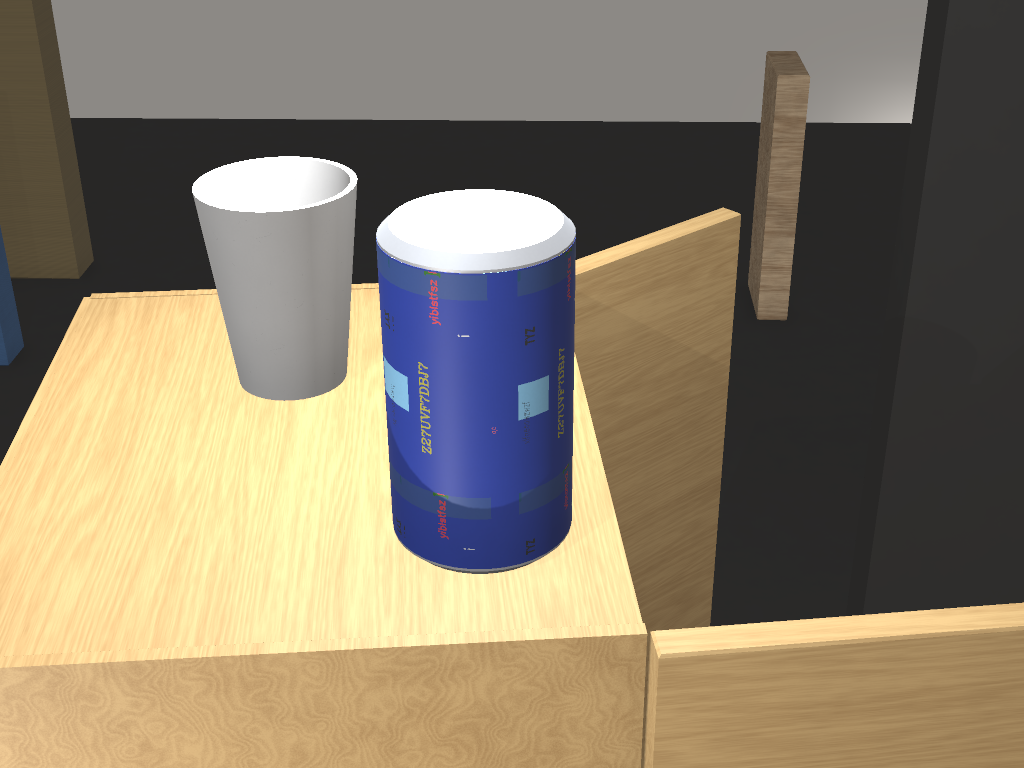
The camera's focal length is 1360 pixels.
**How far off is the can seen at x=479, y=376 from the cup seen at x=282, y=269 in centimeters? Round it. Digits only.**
15

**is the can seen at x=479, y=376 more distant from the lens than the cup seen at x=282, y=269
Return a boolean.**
false

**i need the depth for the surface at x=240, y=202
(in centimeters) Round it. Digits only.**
60

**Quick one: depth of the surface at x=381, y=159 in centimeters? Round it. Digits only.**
477

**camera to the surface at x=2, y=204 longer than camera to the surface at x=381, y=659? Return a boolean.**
true

